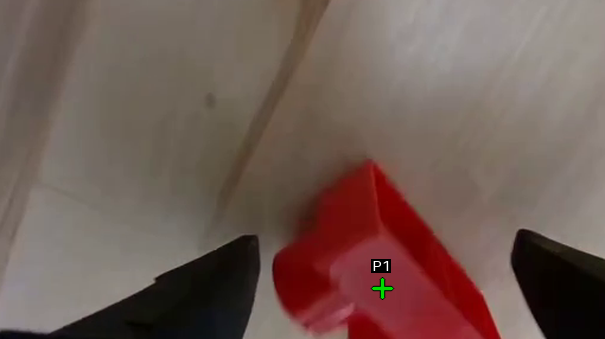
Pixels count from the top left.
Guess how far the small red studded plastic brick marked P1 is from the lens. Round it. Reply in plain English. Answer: From the viewpoint of this photo, the small red studded plastic brick marked P1 is 8 centimetres away.
